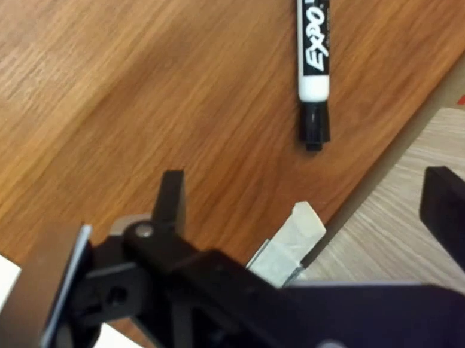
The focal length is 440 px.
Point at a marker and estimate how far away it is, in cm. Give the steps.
Pixel: (315, 0)
Edges: (298, 36), (329, 36)
Span in pixels = 329 − 298 = 31 px
Actual span ≈ 1.7 cm
Distance from the camera = focal length × actual span ÷ span in pixels = 440 × 1.7 ÷ 31 = 24.1 cm
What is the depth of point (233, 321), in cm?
7.8
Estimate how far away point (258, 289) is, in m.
0.08
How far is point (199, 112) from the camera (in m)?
0.24
